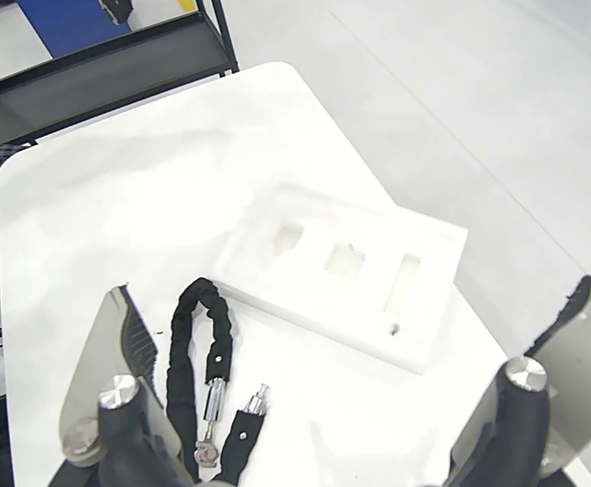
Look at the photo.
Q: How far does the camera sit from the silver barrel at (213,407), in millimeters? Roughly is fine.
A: 451
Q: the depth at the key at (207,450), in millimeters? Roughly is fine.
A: 419
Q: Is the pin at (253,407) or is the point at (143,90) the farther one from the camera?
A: point at (143,90)
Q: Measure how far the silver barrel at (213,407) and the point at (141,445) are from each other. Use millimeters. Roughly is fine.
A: 416
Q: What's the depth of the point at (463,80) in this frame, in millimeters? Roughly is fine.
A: 1602
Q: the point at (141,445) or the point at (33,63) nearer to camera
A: point at (141,445)
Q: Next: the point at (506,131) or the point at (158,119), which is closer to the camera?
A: point at (158,119)
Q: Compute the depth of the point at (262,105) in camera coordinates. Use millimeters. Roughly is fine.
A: 737
